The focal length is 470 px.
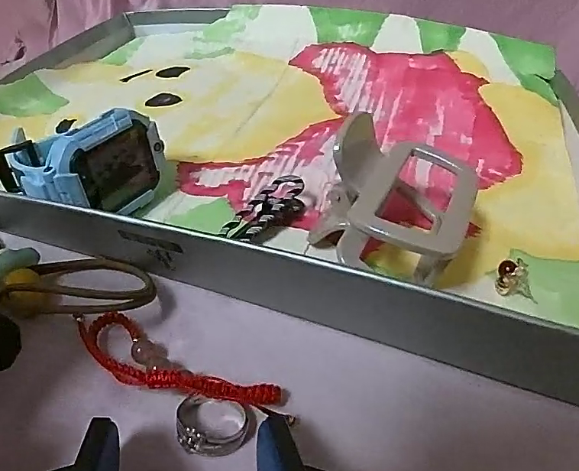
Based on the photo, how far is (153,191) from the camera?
194 millimetres

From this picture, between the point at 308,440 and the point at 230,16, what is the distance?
31.9 centimetres

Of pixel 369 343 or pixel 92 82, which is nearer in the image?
pixel 369 343

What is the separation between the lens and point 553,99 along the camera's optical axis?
0.27m

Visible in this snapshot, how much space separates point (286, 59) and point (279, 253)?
0.23m

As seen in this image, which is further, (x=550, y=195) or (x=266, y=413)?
(x=550, y=195)

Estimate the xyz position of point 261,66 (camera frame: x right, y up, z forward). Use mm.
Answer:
(-15, 116, 310)

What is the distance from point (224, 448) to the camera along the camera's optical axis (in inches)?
4.65

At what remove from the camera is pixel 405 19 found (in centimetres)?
30.5

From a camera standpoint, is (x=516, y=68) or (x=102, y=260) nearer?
(x=102, y=260)

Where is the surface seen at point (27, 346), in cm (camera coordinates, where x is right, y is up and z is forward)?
(-9.0, -3.7, 14.1)

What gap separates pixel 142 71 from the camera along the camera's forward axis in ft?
1.05

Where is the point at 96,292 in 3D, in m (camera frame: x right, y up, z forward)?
(-0.068, -0.019, 0.156)

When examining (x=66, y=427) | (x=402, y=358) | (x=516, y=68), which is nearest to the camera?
(x=66, y=427)

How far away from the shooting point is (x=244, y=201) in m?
0.20

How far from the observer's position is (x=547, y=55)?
0.28m

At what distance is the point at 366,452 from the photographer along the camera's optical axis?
12.0cm

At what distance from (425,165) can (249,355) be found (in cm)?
13.6

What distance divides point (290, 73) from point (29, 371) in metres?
0.24

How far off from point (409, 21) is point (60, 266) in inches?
10.97

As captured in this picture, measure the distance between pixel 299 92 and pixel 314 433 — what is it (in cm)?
21.6

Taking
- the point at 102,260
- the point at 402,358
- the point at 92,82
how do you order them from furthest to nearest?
the point at 92,82
the point at 102,260
the point at 402,358

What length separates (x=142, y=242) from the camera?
14.8 centimetres
